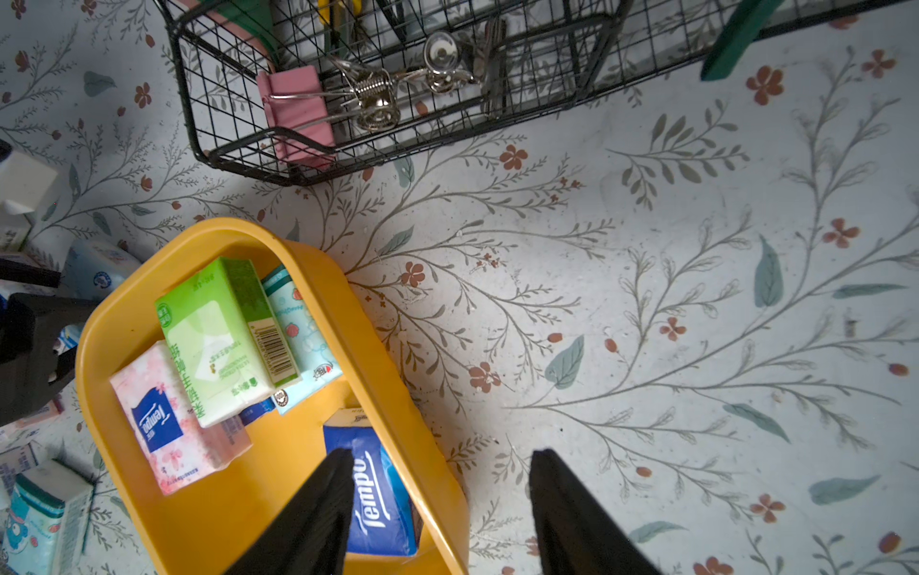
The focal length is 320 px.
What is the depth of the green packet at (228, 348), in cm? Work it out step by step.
True size ≈ 7.3 cm
Endpoints: (196, 274), (252, 404)
Apparent size = √((252 − 196)² + (404 − 274)²) = 142 px
Depth = focal length × true size / apparent size = 320 × 7.3 / 142 = 16.5 cm
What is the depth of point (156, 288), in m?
0.18
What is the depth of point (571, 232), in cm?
19.4
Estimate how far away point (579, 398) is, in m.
0.20
